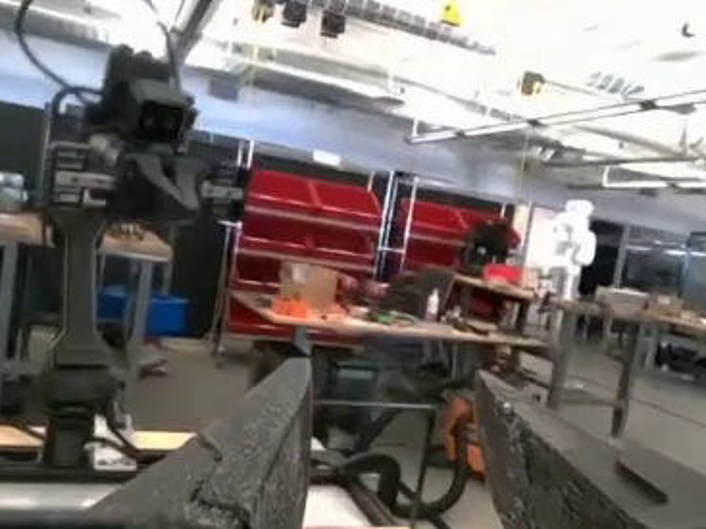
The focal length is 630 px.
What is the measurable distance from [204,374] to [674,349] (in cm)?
461.5

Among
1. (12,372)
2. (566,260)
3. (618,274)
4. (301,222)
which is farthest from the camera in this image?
(618,274)

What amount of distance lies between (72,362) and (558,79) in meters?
4.721

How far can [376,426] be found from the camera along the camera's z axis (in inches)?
120.41

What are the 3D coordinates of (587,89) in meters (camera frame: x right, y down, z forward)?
(1.717, -1.285, 4.661)

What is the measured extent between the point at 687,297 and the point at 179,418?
177.05 inches

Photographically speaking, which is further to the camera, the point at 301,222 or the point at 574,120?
the point at 574,120

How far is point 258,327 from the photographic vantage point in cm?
359.2

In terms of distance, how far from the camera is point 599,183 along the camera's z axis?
5576 mm

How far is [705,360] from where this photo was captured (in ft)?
19.389

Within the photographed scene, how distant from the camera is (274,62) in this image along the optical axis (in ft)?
15.668

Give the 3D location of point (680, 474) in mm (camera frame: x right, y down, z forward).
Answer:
(34, 22, 66)

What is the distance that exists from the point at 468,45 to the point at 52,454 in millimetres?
4129

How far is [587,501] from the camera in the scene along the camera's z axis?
0.219 ft

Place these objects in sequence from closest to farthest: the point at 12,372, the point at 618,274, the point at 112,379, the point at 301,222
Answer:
the point at 112,379 < the point at 12,372 < the point at 301,222 < the point at 618,274

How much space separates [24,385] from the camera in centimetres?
270.3

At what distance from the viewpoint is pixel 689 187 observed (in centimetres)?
551.6

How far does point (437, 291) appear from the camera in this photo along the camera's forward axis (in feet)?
12.075

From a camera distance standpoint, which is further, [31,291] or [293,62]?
[293,62]

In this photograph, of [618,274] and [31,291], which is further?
[618,274]

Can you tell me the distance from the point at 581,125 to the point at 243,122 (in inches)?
107.83

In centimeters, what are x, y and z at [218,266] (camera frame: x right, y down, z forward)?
(-86.7, 1.3, 395.4)

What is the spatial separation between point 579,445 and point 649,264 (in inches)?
233.35
